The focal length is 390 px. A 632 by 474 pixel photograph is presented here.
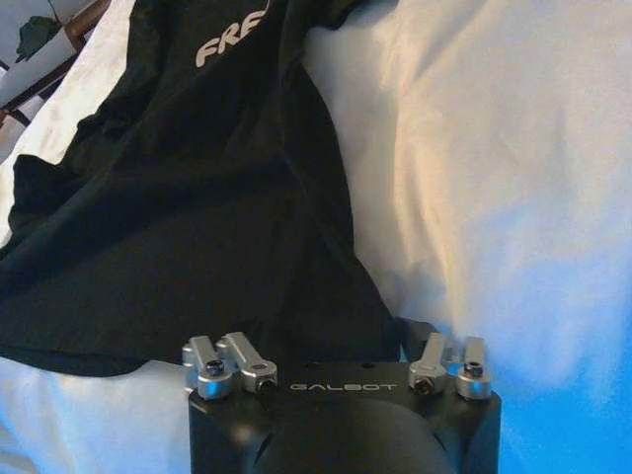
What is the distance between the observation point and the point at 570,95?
21.3 centimetres

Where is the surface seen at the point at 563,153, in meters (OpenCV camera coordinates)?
(0.133, -0.046, 0.202)

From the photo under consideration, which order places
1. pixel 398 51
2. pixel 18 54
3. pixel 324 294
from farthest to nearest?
pixel 18 54 → pixel 398 51 → pixel 324 294

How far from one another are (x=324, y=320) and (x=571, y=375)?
118 millimetres

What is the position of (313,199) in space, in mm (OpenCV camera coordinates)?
(2, -26, 248)

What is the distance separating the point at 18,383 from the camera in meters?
0.336

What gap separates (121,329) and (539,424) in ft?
0.855

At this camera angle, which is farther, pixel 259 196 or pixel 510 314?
pixel 259 196

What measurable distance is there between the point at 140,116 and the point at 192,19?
0.603 ft

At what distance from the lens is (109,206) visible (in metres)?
0.312

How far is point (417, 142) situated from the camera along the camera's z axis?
0.250 m

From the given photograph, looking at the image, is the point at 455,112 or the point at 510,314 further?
the point at 455,112

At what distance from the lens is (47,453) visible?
30.4cm

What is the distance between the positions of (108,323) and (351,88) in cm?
26.3

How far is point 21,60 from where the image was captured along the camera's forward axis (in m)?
3.230

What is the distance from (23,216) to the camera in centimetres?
40.5

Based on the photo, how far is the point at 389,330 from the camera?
0.198 metres

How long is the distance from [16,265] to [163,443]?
222mm

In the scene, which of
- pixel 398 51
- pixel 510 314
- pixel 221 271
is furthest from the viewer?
pixel 398 51

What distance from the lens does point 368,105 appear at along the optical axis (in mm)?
295

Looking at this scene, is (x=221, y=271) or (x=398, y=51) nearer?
(x=221, y=271)

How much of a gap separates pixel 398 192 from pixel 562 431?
147 millimetres

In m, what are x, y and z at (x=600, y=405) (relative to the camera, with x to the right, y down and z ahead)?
(0.122, 0.070, 0.162)
